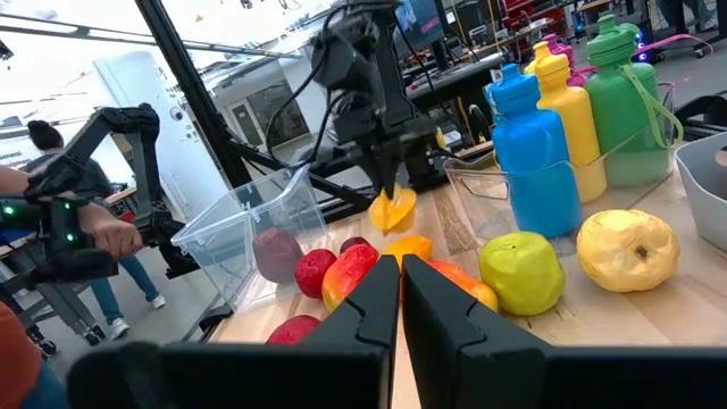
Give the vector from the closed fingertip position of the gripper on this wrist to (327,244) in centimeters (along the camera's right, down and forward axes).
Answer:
(-7.5, 4.9, 54.5)

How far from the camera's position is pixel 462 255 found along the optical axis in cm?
46.6

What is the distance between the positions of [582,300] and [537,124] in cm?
17.4

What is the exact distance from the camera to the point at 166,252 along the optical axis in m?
0.860

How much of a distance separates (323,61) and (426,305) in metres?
0.468

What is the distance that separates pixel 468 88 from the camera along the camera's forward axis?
1.185 metres

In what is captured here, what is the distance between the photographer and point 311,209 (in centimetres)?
61.2

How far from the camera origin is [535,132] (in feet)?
1.208

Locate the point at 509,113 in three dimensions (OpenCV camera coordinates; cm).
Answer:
(15.1, -9.7, 37.8)

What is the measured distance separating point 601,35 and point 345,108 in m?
0.312

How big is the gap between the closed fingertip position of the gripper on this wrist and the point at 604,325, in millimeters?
267

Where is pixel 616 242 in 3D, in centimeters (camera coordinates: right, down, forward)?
(20.0, 2.8, 28.7)

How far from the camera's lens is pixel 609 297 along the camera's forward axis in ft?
1.028

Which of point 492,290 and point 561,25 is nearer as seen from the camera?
point 492,290

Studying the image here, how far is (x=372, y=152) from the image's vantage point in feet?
1.754

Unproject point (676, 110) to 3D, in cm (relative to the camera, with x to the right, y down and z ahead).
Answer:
(46.1, -14.1, 53.5)

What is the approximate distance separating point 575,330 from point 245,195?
57.8 centimetres

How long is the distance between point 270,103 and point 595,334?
556.5cm

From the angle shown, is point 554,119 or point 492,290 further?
point 554,119

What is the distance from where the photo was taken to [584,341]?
282mm

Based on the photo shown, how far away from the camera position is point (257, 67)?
17.071 ft

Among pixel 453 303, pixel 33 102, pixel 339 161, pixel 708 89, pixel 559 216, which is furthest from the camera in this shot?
pixel 33 102

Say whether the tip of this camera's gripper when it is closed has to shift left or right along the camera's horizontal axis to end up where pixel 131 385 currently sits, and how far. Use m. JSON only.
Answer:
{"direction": "left", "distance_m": 0.033}

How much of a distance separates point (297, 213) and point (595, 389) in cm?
54.1

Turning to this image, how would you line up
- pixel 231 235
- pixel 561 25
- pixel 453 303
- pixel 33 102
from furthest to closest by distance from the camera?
pixel 561 25, pixel 33 102, pixel 231 235, pixel 453 303

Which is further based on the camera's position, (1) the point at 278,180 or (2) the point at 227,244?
(1) the point at 278,180

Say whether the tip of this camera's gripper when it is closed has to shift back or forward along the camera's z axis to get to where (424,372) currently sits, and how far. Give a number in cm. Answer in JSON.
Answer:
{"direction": "back", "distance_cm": 3.0}
